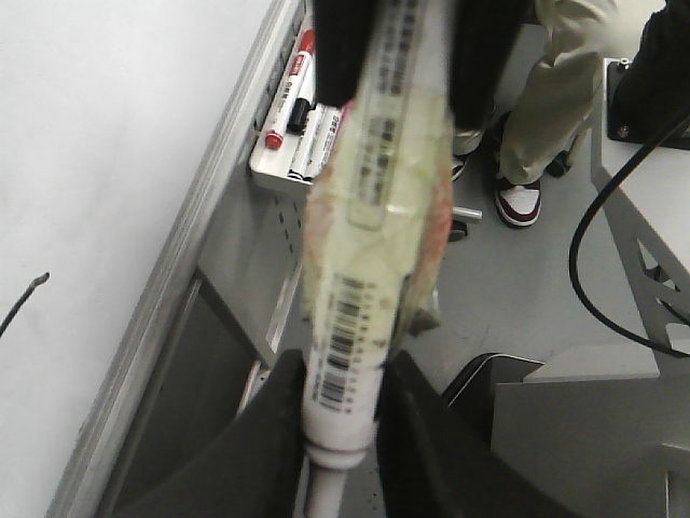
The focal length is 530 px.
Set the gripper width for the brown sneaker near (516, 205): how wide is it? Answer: approx. 9.5 centimetres
